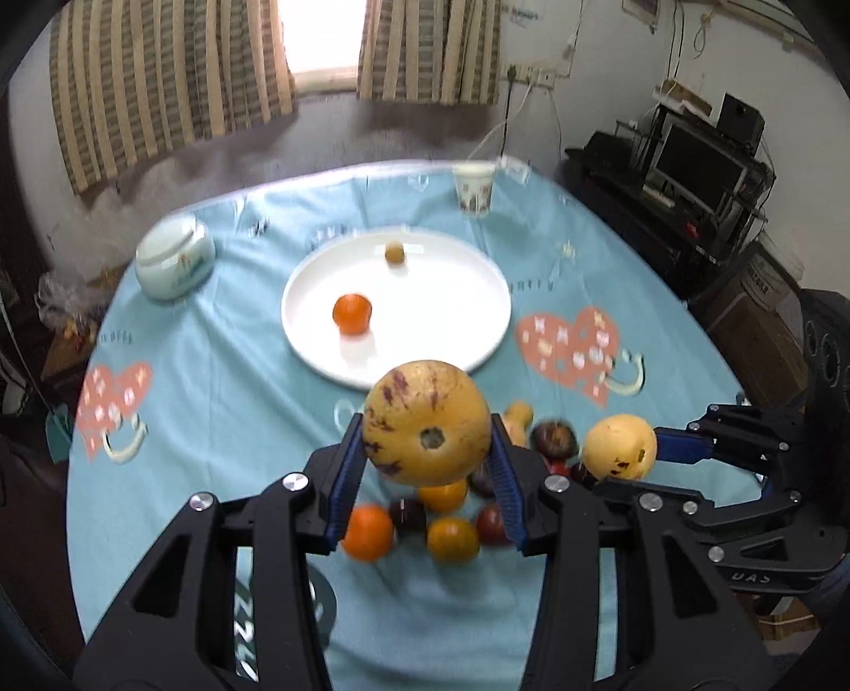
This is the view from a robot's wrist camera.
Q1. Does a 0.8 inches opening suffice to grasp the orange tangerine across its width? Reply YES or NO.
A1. NO

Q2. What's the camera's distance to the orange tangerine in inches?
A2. 12.5

